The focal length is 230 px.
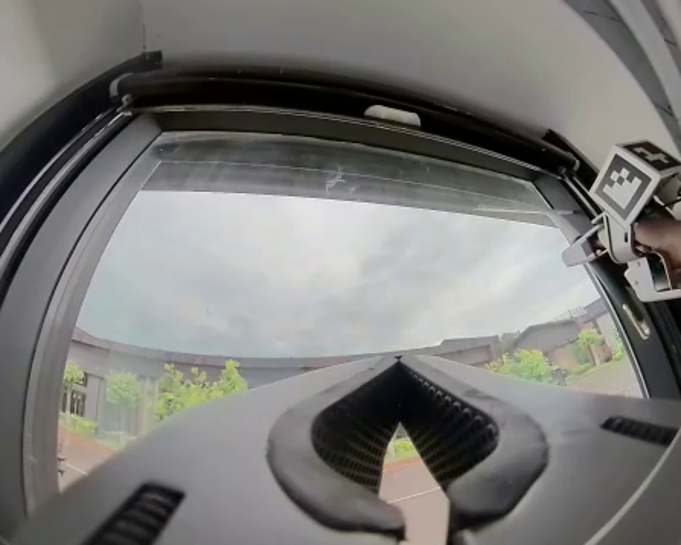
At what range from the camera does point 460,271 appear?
0.966 feet

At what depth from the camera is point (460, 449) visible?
0.064 meters

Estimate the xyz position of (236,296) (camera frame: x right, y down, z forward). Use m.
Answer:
(-0.116, 0.027, 0.260)

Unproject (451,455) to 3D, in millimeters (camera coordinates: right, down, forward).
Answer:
(37, 71, 69)

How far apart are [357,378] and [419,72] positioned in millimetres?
475

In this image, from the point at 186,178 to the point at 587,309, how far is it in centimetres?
67.9

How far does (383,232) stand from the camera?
12.03 inches

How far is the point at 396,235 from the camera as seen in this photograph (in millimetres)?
306

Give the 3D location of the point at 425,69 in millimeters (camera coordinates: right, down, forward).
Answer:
(135, -367, 300)

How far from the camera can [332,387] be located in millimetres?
83

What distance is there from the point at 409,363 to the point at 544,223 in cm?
47.2

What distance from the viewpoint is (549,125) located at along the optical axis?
1.121ft

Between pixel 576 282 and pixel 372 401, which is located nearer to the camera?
pixel 372 401

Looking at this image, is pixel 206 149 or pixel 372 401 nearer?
pixel 372 401

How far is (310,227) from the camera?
0.974ft

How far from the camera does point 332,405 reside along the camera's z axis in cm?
7.2

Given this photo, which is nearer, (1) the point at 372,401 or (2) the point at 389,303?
(1) the point at 372,401

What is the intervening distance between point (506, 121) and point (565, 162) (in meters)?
0.165

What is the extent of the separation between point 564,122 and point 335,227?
0.629 meters

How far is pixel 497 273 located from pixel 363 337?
22.4 cm

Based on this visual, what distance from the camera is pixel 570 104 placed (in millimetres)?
279
